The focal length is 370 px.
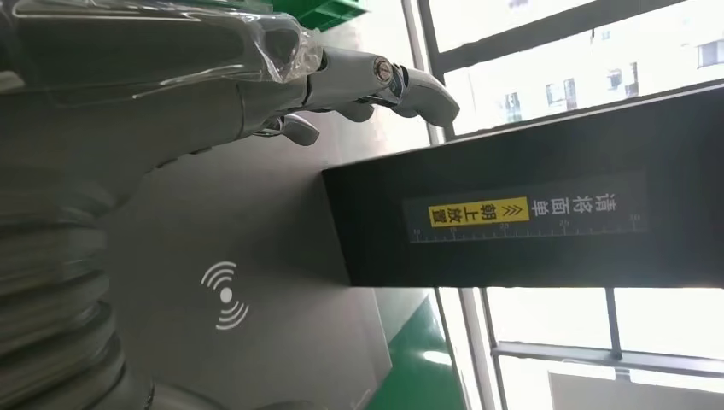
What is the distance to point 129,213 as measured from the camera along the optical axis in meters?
0.225

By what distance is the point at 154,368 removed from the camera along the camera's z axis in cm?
22.5
